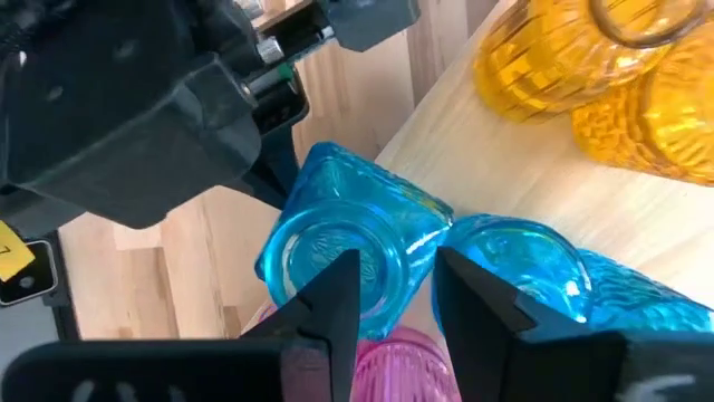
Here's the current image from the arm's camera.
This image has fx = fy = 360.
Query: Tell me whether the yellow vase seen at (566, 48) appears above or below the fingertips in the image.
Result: above
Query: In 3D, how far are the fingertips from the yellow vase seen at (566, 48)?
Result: 10.4 centimetres
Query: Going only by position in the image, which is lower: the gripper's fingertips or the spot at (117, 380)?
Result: the spot at (117, 380)
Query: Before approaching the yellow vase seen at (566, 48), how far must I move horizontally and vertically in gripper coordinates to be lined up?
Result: right by 6.6 centimetres; up by 6.2 centimetres
